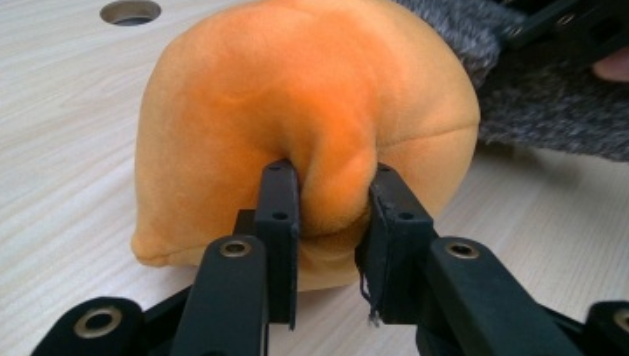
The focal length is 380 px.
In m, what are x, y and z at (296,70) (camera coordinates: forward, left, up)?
(0.091, 0.005, 0.026)

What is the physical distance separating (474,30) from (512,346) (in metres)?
0.152

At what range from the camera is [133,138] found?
21.6cm

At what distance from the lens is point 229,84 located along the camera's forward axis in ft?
0.313

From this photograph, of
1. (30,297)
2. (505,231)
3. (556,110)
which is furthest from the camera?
(505,231)

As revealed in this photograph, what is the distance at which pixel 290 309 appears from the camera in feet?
0.269

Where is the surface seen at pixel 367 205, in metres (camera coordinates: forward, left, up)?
(0.091, -0.013, -0.006)

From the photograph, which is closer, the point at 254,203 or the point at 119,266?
the point at 254,203

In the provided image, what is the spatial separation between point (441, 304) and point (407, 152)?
48 mm

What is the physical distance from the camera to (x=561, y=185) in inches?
9.27

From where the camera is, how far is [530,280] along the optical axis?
0.189 m

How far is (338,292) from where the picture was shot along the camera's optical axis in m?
0.172

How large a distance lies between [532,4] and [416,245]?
0.173m

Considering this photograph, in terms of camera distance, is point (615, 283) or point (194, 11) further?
point (194, 11)

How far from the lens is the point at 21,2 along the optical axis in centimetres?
30.2

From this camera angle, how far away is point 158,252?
5.35 inches

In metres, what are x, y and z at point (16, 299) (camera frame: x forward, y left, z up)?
(0.150, 0.124, -0.050)

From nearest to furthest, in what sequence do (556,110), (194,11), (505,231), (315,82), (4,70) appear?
(315,82) < (556,110) < (505,231) < (4,70) < (194,11)

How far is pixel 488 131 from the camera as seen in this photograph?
20.0 centimetres

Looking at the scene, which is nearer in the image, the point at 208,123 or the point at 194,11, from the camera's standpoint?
the point at 208,123

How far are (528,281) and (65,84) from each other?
11.62 inches

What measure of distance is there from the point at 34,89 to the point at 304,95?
0.234 m

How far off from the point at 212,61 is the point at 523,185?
0.205m
